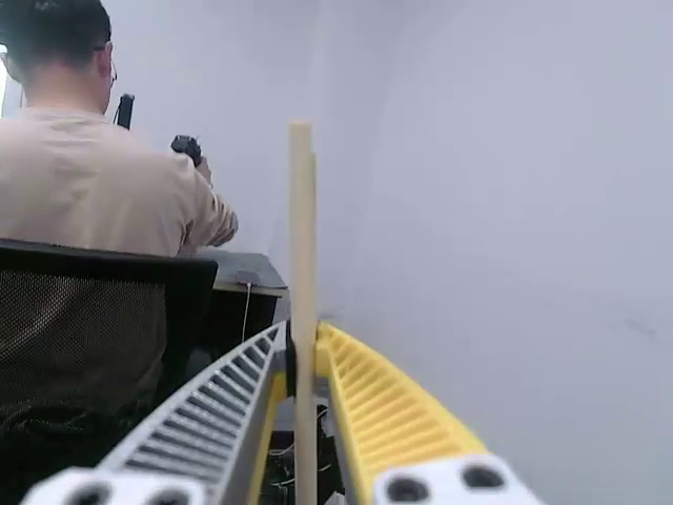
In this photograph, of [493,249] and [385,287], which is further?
[385,287]

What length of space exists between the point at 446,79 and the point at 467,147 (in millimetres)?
238

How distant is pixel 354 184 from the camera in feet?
5.53

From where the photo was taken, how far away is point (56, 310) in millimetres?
593

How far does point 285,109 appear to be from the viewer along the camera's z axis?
1.86m

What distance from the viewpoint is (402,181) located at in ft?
4.76

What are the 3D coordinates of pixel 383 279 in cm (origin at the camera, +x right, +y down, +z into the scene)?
(18.2, 10.3, 149.4)

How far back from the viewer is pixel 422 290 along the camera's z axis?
130.4 cm

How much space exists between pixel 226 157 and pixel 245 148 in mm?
79

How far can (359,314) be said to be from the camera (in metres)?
1.62

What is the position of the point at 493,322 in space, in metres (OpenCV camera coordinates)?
(0.367, 0.165, 1.045)

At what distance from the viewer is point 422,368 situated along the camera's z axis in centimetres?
127.2

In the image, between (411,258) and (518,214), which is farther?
(411,258)

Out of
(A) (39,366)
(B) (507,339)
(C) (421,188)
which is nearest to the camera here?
(A) (39,366)

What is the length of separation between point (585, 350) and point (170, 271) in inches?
27.56

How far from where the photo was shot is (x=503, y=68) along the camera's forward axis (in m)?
1.10

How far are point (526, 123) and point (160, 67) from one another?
4.282 feet

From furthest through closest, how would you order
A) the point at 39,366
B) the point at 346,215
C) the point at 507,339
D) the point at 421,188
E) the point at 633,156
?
the point at 346,215, the point at 421,188, the point at 507,339, the point at 633,156, the point at 39,366

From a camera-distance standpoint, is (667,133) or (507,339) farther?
(507,339)

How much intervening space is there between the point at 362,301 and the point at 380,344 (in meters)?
0.18

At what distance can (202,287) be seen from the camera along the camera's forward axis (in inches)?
26.23

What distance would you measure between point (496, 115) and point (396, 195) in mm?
431

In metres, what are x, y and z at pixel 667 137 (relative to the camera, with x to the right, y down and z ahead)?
(0.528, -0.169, 0.738)
